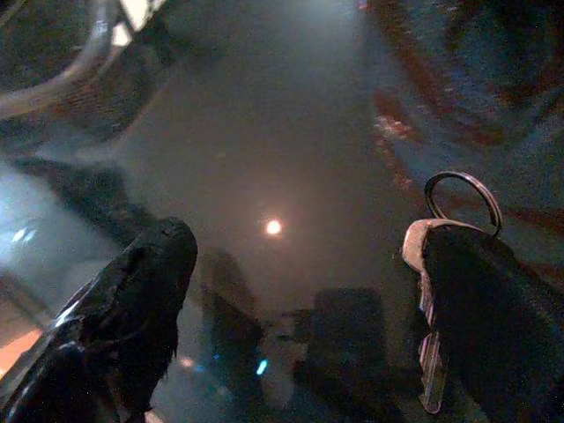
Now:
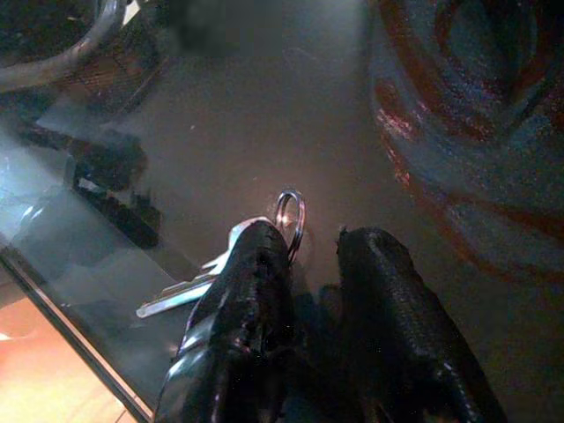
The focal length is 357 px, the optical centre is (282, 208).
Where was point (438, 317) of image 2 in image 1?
on the gripper
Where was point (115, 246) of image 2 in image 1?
hidden
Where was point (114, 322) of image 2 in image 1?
hidden
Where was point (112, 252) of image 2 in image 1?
hidden
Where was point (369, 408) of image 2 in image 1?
on the gripper
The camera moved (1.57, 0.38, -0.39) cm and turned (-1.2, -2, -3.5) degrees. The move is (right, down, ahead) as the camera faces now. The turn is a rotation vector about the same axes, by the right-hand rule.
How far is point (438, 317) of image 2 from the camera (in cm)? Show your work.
Match in image 1: it moves with the camera, so can't triangulate
Depth by eye ≈ 6.5 cm
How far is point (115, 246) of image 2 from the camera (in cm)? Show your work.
Match in image 1: hidden, so can't triangulate
Depth by eye ≈ 13.9 cm
